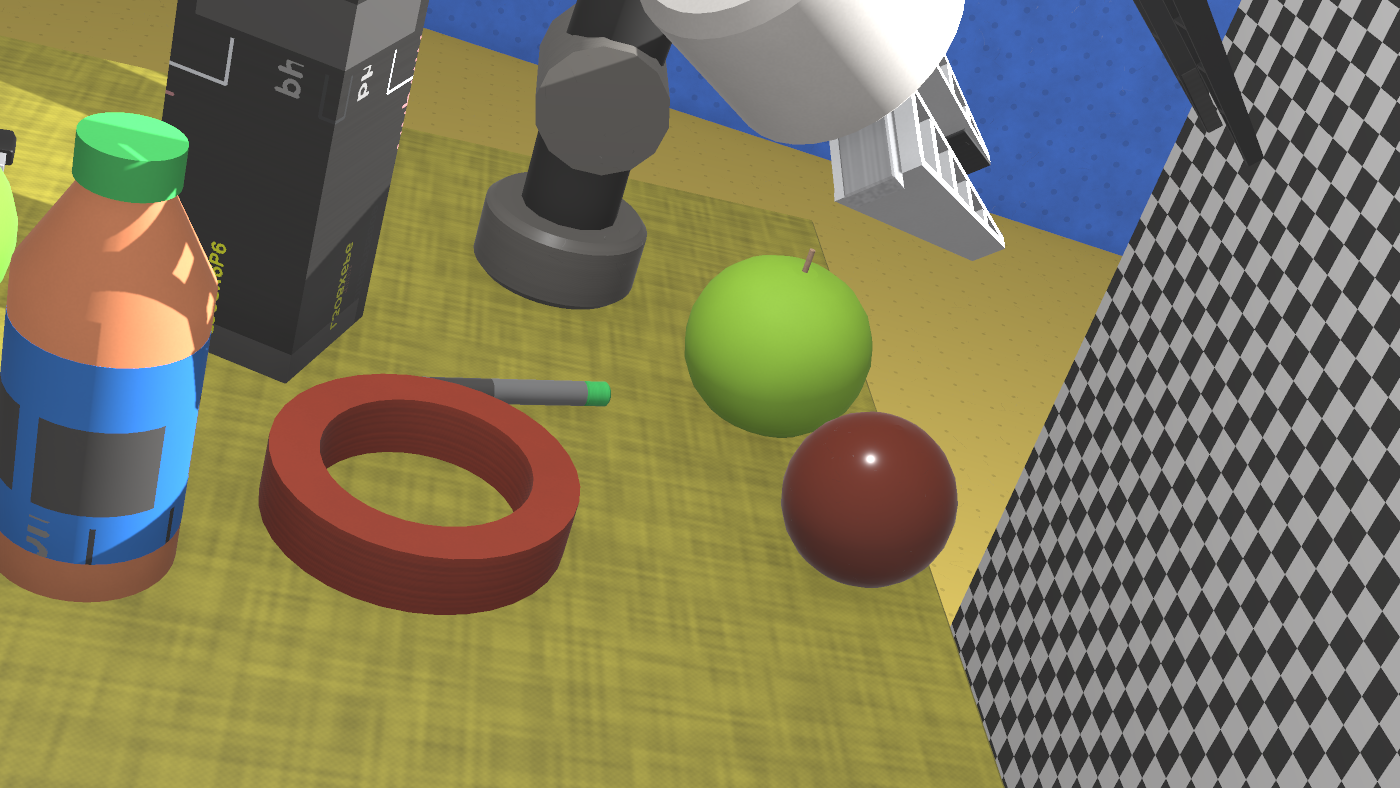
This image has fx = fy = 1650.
The vector from the bottle at pixel (103, 369) to the ball at pixel (869, 499) has a length of 0.27 m.
The distance between the camera and the bottle at pixel (103, 369) comes out to 0.47 m.
For pixel (629, 39) versus the ball at pixel (869, 499), the deeper object is pixel (629, 39).
Pixel (3, 281) sits 0.65 m from the camera.
The distance between the lens and pixel (693, 161) is 2.82 m.
From the viewpoint of this photo, pixel (369, 738) is 0.50 m away.
Pixel (1013, 244) has a depth from the camera of 2.92 m.
